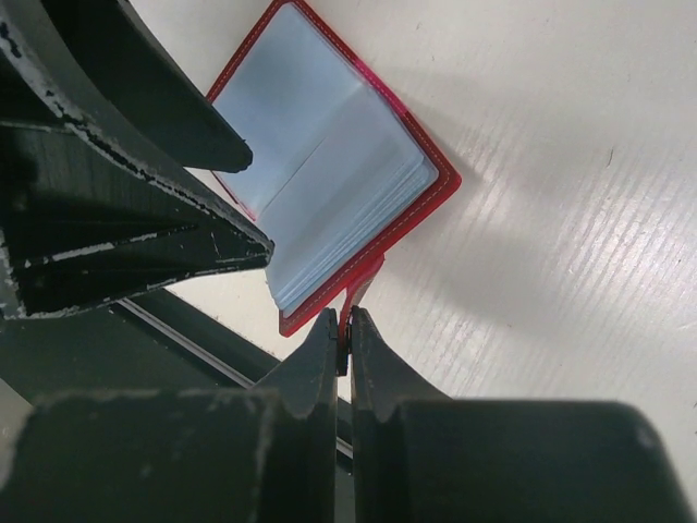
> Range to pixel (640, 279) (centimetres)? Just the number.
17.5
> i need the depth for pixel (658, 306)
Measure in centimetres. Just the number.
17.4
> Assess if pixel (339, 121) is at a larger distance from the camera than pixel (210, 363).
No.
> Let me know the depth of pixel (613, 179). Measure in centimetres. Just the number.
17.4
